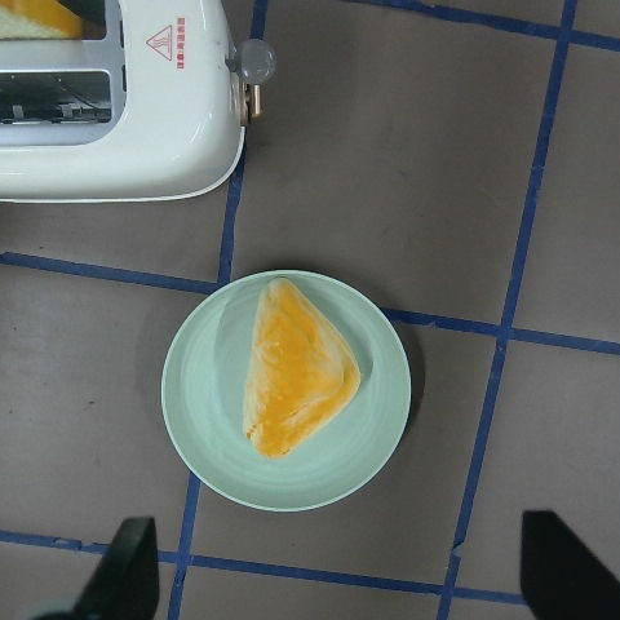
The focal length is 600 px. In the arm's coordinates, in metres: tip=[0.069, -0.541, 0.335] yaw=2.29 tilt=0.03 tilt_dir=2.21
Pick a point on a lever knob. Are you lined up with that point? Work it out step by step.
Lever knob: pixel (252, 61)
Where the gripper would land: (297, 351)
Offset right in the image ≈ -0.025 m
Offset up in the image ≈ 0.180 m
Image right, in the arm's axes = (cos(yaw), sin(yaw)) = (cos(2.29), sin(2.29)) = (-0.659, 0.752)
Image up, in the arm's axes = (-sin(yaw), cos(yaw)) = (-0.752, -0.659)
Move = offset right × image right + offset up × image up = -0.025 × (-0.659, 0.752) + 0.180 × (-0.752, -0.659) = (-0.119, -0.137) m
Goal = tip + move = (0.069, -0.541) + (-0.119, -0.137) = (-0.050, -0.678) m
Distance to move = √((-0.119)² + (-0.137)²) = 0.181 m
Lined up (within 0.02 m)? 0.181 ≥ 0.02, so no
